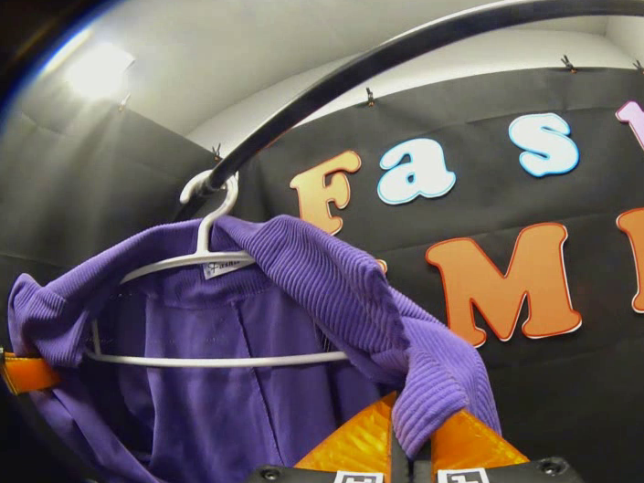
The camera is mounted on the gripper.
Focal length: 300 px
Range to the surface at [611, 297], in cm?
The camera is 44.4cm from the surface at [611, 297].

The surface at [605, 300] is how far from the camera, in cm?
Maybe 45.2cm.

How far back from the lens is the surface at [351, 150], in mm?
981mm from the camera.

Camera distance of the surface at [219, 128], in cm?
It's about 197.4cm away.

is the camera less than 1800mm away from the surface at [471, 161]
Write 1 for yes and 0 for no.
1

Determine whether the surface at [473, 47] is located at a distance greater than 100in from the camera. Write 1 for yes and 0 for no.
0

